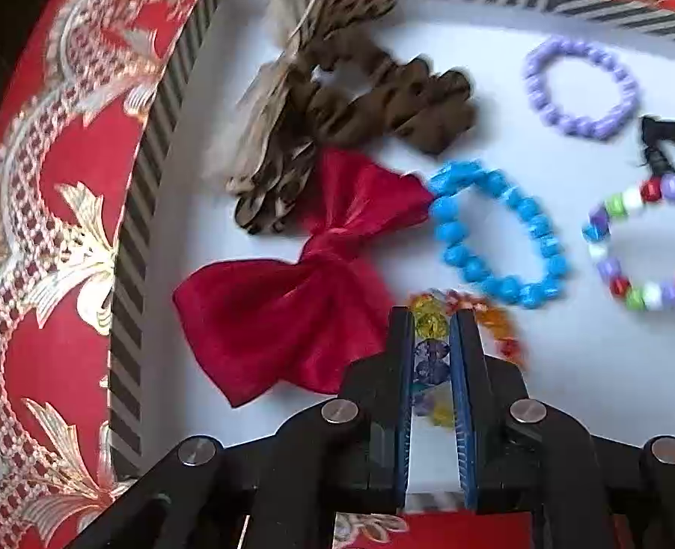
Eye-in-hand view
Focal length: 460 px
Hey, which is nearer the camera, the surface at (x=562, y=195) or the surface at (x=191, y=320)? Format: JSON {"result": "surface at (x=191, y=320)"}
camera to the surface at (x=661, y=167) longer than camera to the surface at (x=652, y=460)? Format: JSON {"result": true}
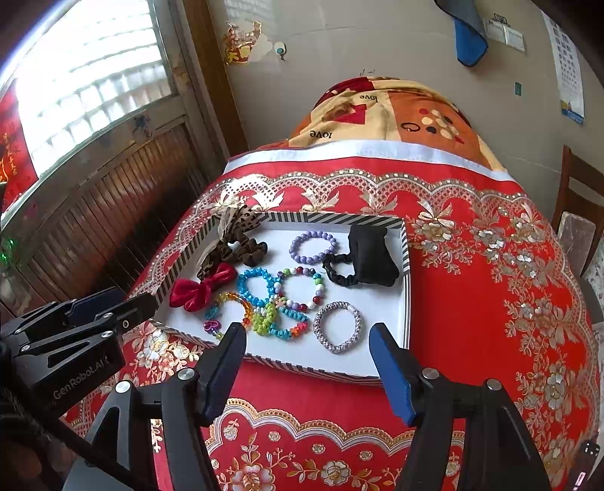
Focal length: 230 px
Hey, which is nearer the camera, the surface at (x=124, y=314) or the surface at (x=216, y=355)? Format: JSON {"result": "surface at (x=216, y=355)"}
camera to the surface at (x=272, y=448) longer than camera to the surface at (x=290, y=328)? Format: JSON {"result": false}
